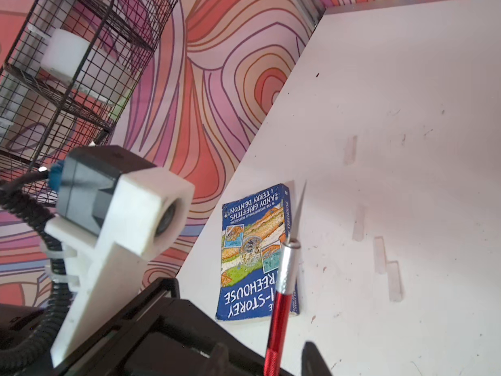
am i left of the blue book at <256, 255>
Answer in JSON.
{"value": false}
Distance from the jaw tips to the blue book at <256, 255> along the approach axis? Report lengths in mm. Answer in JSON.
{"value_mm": 296}
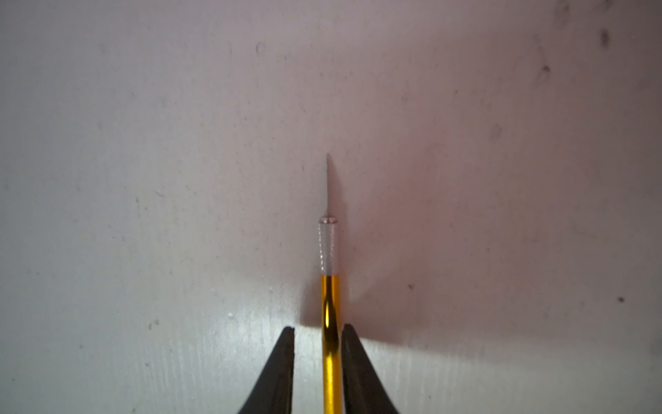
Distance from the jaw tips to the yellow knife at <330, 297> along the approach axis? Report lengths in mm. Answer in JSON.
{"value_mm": 10}
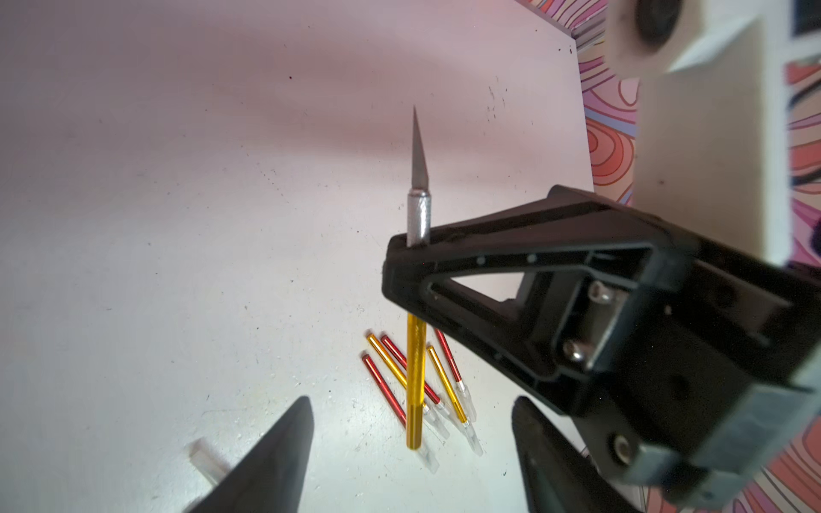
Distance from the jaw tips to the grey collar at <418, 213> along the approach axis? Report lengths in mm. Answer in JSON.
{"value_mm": 31}
